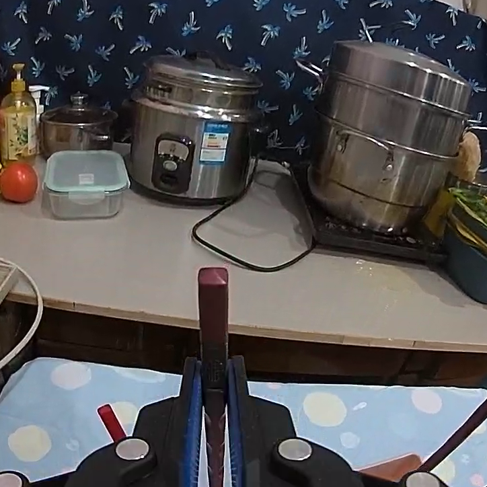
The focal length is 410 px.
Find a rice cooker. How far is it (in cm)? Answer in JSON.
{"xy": [199, 135], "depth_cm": 70.3}
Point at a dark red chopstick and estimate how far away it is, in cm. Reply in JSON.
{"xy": [105, 411], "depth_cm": 18.7}
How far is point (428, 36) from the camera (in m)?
0.826
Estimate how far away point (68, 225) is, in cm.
67.2
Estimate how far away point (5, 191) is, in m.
0.689
